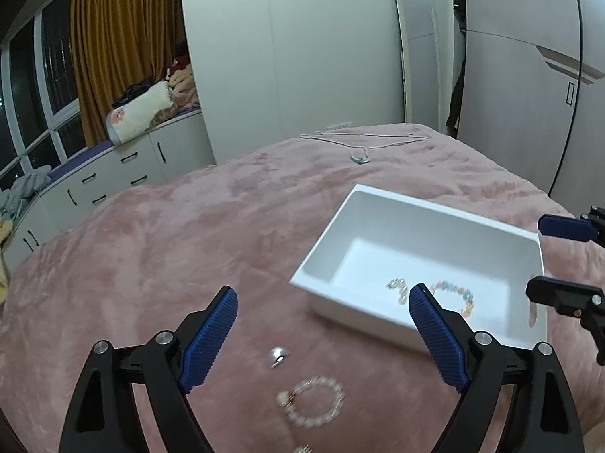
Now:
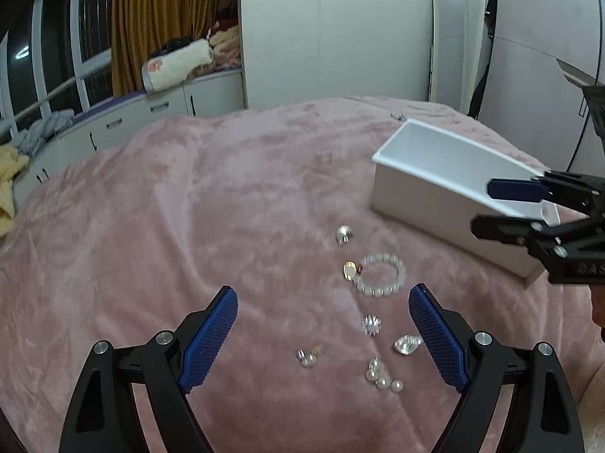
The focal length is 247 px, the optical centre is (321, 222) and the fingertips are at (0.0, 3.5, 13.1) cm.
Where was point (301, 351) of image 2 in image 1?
out of view
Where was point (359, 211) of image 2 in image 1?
[297, 321]
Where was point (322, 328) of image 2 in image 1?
out of view
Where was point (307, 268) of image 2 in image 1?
[237, 400]
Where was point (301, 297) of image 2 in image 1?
[232, 430]
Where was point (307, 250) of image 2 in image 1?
[238, 378]
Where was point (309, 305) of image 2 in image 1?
[240, 438]
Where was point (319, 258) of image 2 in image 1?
[250, 387]
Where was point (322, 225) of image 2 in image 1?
[255, 343]
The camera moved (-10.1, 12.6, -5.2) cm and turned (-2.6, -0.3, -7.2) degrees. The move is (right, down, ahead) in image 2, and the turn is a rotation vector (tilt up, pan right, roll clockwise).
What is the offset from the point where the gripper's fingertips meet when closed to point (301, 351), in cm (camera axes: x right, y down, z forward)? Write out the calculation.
Same point in image 1: out of view, so can't triangulate
Depth ~ 20.1 cm
Right of the camera ~ -1.8 cm
Down from the camera ~ 11.7 cm
From the fingertips = (right, down, depth) - fingertips = (-1.8, 11.7, 20.1) - (0.0, 3.5, 13.1) = (-1.8, 8.2, 7.0) cm
If I closed now, would that point be between the fingertips? no
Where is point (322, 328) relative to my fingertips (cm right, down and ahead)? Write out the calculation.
Same point in image 1: out of view, so can't triangulate
Depth ~ 22.3 cm
Right of the camera ~ 0.1 cm
Down from the camera ~ 10.3 cm
From the fingertips = (right, down, depth) - fingertips = (0.1, 10.3, 22.3) - (0.0, 3.5, 13.1) = (0.1, 6.8, 9.2) cm
If I closed now, would that point be between the fingertips? no
